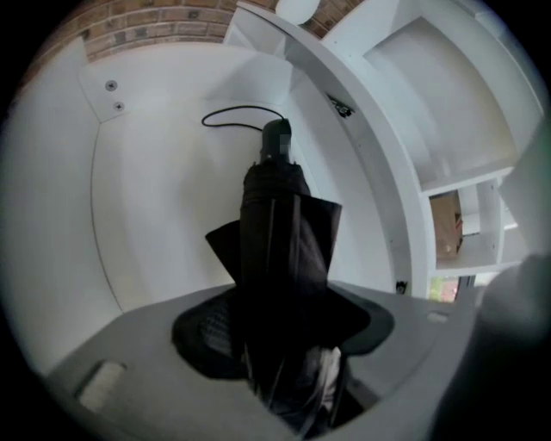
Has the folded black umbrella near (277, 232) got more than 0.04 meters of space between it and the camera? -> yes
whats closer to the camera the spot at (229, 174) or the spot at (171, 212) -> the spot at (171, 212)
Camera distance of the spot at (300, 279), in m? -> ~0.075 meters
